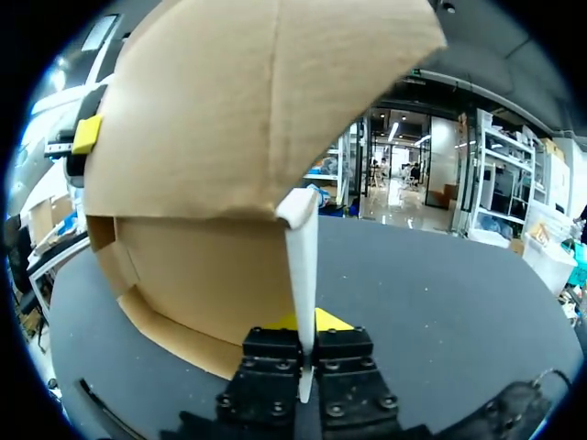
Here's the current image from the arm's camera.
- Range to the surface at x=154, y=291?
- About 13.5 centimetres.
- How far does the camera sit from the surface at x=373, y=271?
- About 27.6 centimetres.
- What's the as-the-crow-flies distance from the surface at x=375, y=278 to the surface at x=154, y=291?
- About 27.4 centimetres.
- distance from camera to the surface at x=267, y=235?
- About 8.9 centimetres.
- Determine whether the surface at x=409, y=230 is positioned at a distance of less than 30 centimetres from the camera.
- No.
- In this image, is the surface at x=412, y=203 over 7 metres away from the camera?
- No.
